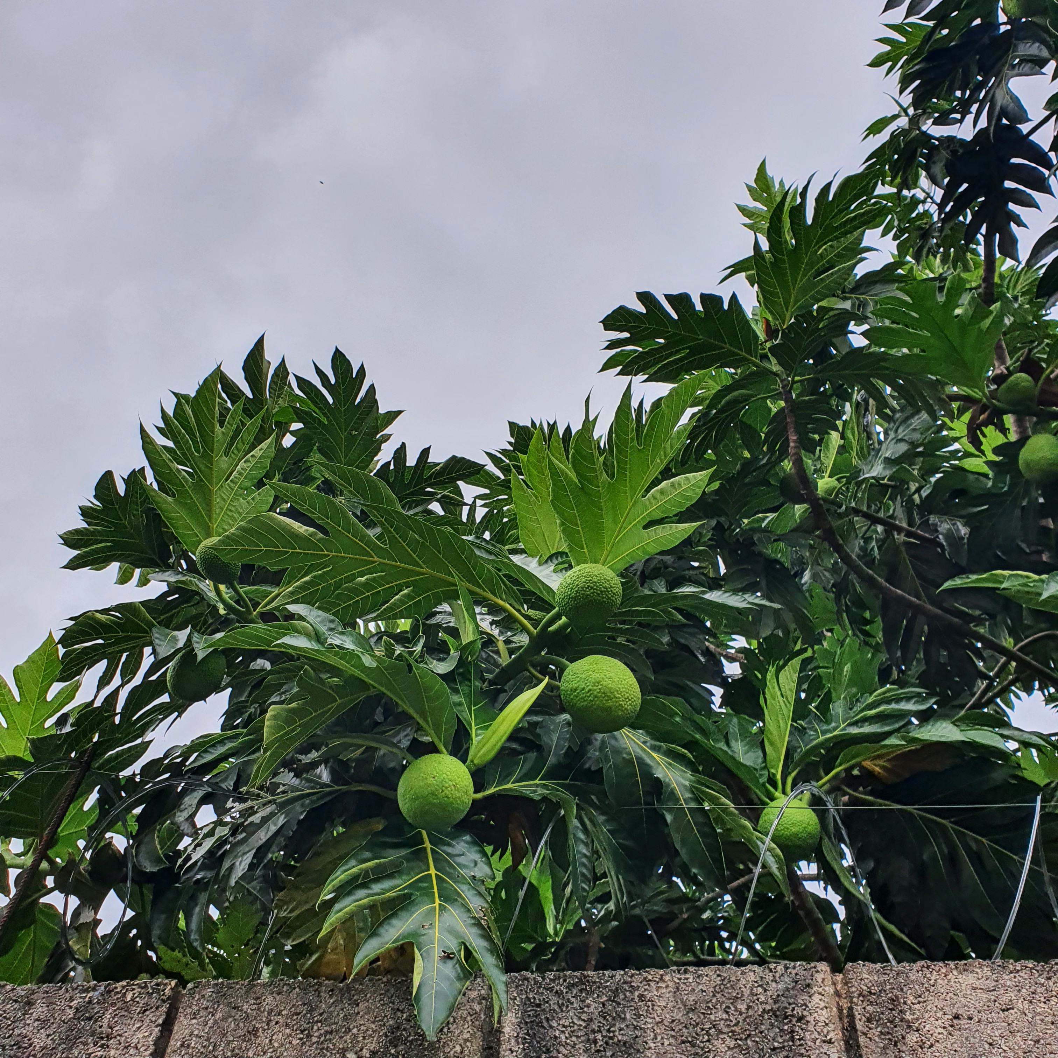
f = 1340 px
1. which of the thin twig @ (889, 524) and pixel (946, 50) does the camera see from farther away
pixel (946, 50)
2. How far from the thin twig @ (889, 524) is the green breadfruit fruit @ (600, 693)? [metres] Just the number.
1.19
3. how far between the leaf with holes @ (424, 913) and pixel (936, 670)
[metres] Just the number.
1.43
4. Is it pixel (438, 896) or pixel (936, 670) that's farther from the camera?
pixel (936, 670)
